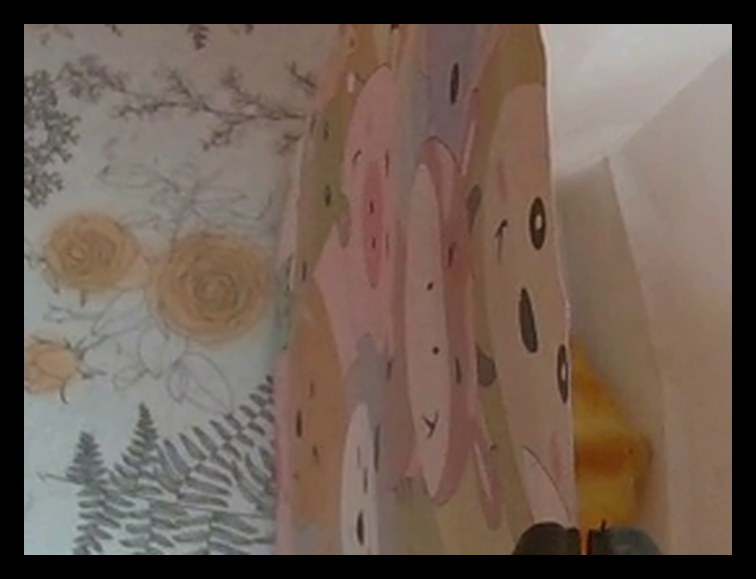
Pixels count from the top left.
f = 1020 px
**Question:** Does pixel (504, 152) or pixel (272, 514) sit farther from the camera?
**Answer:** Pixel (272, 514).

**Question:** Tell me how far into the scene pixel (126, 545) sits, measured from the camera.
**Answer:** 343 millimeters.

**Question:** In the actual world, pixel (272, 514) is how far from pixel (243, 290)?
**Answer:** 77 millimeters.

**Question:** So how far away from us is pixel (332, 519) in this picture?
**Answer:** 241 millimeters.

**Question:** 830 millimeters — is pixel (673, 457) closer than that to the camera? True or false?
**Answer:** True.

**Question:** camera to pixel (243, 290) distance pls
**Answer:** 371 millimeters.

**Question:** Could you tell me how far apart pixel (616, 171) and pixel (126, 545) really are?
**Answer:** 202 millimeters.

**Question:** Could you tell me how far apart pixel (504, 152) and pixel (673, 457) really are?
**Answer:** 238 millimeters.

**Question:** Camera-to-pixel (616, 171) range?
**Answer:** 351 millimeters.

